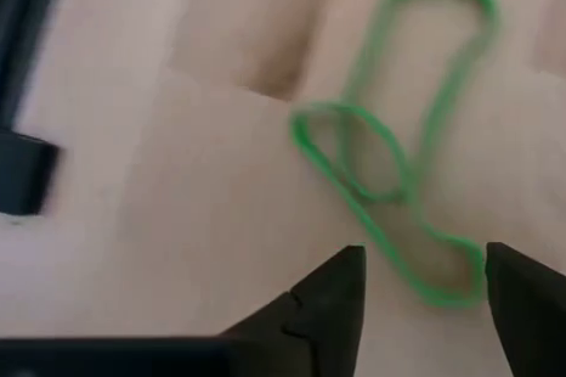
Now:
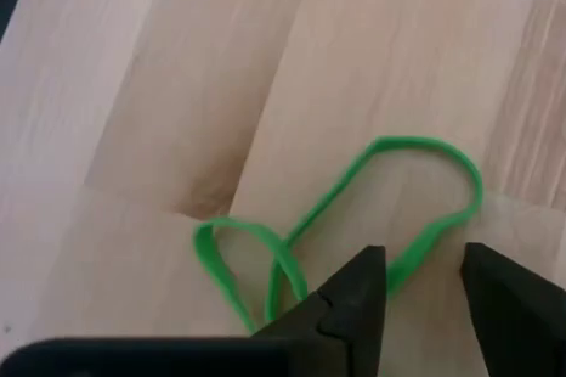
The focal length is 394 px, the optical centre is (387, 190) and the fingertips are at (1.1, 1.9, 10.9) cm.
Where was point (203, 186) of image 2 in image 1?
[273, 67]
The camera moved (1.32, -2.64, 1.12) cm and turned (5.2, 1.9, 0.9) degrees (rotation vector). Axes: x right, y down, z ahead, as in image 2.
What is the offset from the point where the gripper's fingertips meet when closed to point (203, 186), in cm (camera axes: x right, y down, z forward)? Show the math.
Match in image 1: (273, 67)
Lens distortion: small
Without the rotation = (273, 67) rotated by (-5.2, -1.9, -0.9) degrees = (260, 106)
Disparity in y = 106 - 186 = -80 px
Pixels from centre = 106 - 190 = -84 px
Depth = (focal length × move down - pixels from centre × move ahead) / disparity = (394 × (-2.64) - (-84) × 1.12) / (-80) = (-1040.16 - (-94.08)) / (-80) = -946.08 / (-80) = 11.8 cm
Right of the camera = (x - centre x) × depth / focal length = (203 - 387) × 11.8 / 394 = -5.5 cm
Down from the camera = (y - centre y) × depth / focal length = (186 - 190) × 11.8 / 394 = -0.1 cm
Offset = (right, down, depth) - fingertips = (-5.5, -0.1, 11.8) - (1.1, 1.9, 10.9) = (-6.6, -2.0, 0.9) cm
Between the fingers? no
